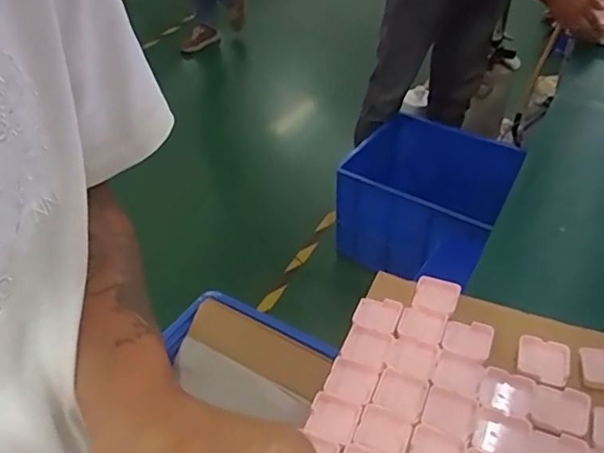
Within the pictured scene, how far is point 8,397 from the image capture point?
278 mm

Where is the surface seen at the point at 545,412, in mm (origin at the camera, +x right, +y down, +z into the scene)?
(299, 230, 745)

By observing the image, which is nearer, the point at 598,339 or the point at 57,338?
the point at 57,338

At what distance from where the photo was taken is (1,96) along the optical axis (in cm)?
24.7

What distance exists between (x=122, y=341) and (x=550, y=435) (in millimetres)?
597

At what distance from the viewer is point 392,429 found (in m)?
0.728

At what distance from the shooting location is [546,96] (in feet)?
7.090

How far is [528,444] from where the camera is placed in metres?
0.712

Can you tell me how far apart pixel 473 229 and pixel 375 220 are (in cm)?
32.2

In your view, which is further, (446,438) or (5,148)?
(446,438)

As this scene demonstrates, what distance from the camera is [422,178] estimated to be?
2.211m

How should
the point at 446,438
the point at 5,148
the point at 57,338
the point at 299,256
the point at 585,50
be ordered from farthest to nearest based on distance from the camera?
1. the point at 299,256
2. the point at 585,50
3. the point at 446,438
4. the point at 57,338
5. the point at 5,148

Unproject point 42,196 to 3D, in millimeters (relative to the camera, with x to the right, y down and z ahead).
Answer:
(-138, -16, 300)

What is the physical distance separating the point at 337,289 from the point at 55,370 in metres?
1.752

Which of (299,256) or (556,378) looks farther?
(299,256)

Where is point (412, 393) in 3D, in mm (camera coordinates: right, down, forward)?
(141, 215, 764)

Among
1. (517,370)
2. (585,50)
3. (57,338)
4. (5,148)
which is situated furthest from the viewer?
(585,50)

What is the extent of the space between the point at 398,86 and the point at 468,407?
1.412m

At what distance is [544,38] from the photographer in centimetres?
226.3

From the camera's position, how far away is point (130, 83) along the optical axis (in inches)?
14.96

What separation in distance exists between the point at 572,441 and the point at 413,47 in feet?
4.500

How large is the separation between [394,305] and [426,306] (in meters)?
0.049

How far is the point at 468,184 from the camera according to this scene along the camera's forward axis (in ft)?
6.866
